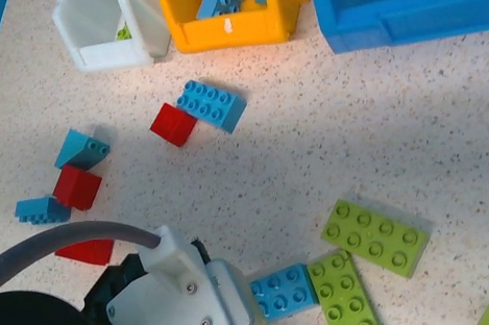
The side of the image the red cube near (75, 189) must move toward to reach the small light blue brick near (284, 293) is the right.
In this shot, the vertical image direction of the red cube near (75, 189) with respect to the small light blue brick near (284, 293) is up.
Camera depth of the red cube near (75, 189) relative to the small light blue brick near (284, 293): farther.
